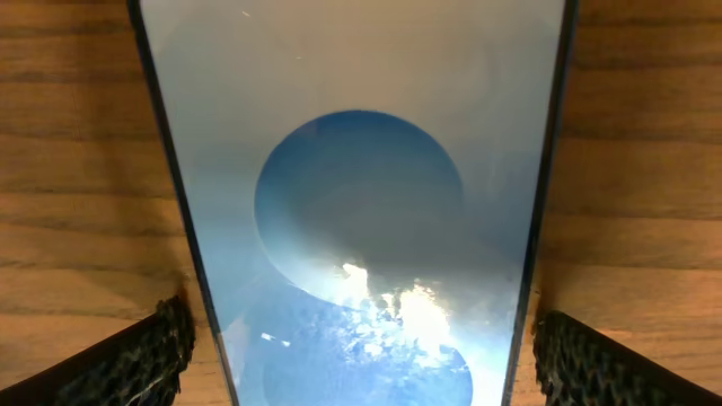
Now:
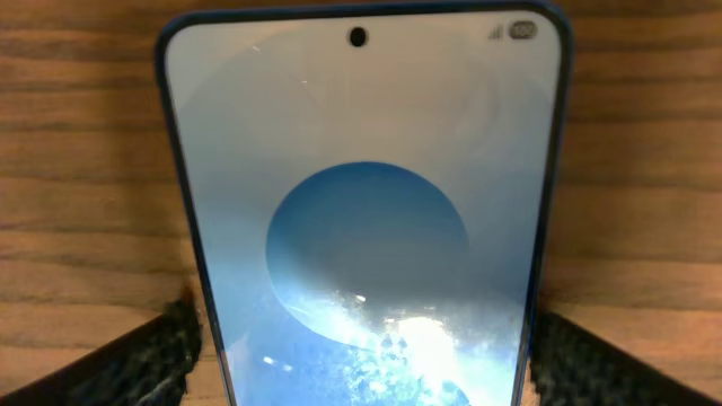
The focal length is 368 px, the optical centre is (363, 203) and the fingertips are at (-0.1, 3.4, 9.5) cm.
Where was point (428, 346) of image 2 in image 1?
[424, 307]
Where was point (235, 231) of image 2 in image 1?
[221, 190]
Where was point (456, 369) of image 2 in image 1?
[452, 331]
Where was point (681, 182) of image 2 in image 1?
[689, 134]
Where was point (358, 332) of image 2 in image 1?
[352, 294]
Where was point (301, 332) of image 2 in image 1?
[295, 297]
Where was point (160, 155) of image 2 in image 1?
[140, 108]
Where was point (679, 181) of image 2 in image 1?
[686, 133]
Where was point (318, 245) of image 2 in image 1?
[309, 201]
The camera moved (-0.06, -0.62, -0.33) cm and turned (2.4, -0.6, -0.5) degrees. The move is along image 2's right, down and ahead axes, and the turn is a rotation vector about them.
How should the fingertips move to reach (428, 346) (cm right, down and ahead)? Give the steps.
In image 1: (424, 307)
Lens distortion: small, but there's too little parallax to triangulate reliably
Depth by eye ≈ 8.6 cm
Right of the camera = (x − centre x) × depth ÷ focal length = (428 − 363) × 8.6 ÷ 368 = 1.5 cm
Down from the camera = (y − centre y) × depth ÷ focal length = (346 − 203) × 8.6 ÷ 368 = 3.3 cm
From the fingertips = (right, down, depth) − fingertips = (1.5, 3.3, 8.6) − (-0.1, 3.4, 9.5) = (1.6, -0.1, -0.9) cm
Between the fingers? yes
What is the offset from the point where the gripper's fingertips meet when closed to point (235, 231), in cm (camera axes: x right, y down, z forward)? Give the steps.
In image 1: (221, 190)
Lens distortion: small
Corrected for the turn = (221, 190) rotated by (-2.4, 0.6, 0.5) degrees = (226, 204)
Disparity in y = 204 − 231 = -27 px
Pixels from centre = 204 − 203 = 1 px
Depth = (focal length × move down − pixels from centre × move ahead) ÷ disparity = (368 × (-0.62) − 1 × (-0.33)) ÷ (-27) = (-228.16 − (-0.33)) ÷ (-27) = -227.83 ÷ (-27) = 8.4 cm
Right of the camera = (x − centre x) × depth ÷ focal length = (235 − 363) × 8.4 ÷ 368 = -2.9 cm
Down from the camera = (y − centre y) × depth ÷ focal length = (231 − 203) × 8.4 ÷ 368 = 0.6 cm
From the fingertips = (right, down, depth) − fingertips = (-2.9, 0.6, 8.4) − (-0.1, 3.4, 9.5) = (-2.8, -2.8, -1.1) cm
Between the fingers? no
